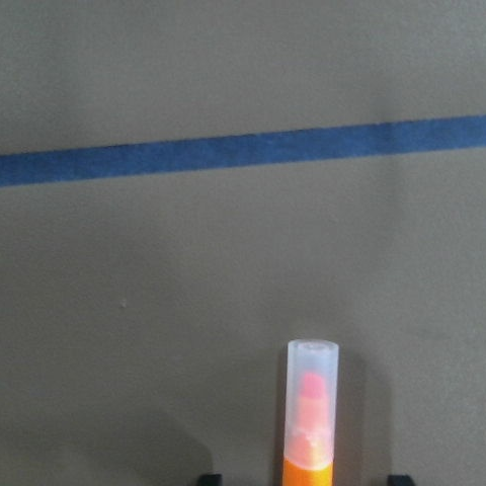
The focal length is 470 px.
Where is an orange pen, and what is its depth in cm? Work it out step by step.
Pixel: (311, 385)
Endpoints: (286, 412), (335, 414)
Apparent size = √((335 - 286)² + (414 - 412)²) = 49 px
True size ≈ 1.5 cm
Distance from the camera = focal length · true size / apparent size = 470 · 1.5 / 49 = 14.4 cm
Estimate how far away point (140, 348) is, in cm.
15.0
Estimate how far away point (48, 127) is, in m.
0.147
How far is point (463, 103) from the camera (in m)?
0.148
